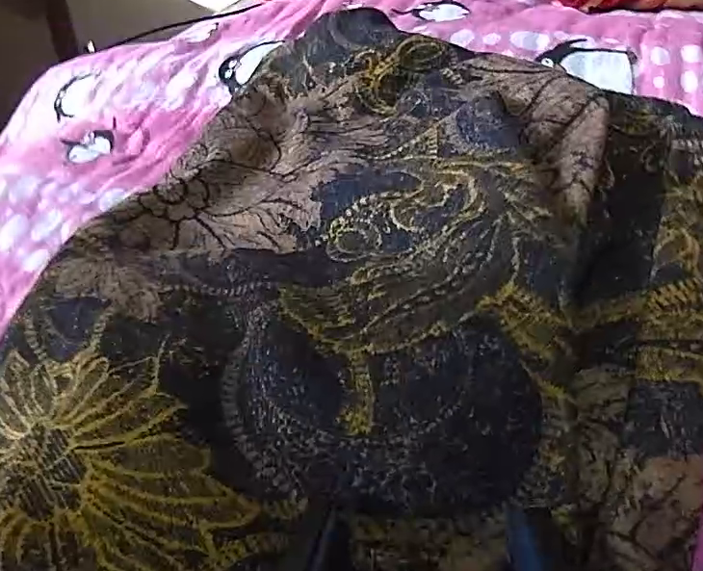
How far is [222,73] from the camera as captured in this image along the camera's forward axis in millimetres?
346

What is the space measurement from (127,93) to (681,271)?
0.357 meters

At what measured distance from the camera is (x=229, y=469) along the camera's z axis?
125mm

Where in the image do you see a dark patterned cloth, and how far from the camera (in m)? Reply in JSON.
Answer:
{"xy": [334, 307], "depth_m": 0.152}

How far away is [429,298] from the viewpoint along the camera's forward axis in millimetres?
144

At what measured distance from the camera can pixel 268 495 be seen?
12.0 cm

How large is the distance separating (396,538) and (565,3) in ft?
1.166

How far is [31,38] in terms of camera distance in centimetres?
152.1

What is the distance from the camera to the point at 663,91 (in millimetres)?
229

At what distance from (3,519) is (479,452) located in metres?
0.113

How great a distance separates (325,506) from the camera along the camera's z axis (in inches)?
4.17

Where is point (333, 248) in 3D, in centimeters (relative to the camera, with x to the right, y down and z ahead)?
(-0.5, -1.1, 17.7)

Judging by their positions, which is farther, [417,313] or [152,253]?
[152,253]

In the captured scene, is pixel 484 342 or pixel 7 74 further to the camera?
pixel 7 74

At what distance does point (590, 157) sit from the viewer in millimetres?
178

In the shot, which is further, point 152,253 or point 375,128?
point 375,128

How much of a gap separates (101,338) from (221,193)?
3.51 inches

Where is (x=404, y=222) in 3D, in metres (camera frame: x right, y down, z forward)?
(0.015, -0.018, 0.173)
